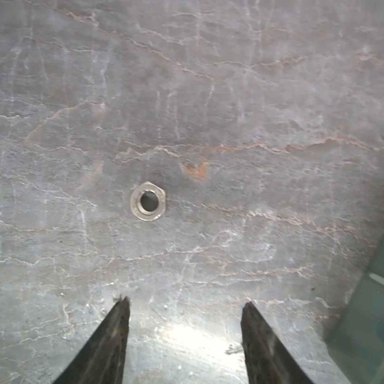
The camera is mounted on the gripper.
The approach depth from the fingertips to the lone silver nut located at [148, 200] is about three inches.
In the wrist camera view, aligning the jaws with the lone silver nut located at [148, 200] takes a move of one inch to the left and zero inches up.
